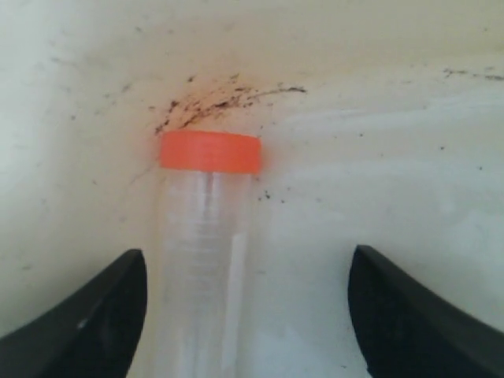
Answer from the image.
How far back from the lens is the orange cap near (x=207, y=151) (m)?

approximately 0.120 m

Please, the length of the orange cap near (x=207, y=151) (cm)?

approximately 3.3 cm

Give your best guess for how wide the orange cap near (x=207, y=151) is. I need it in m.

approximately 0.012 m

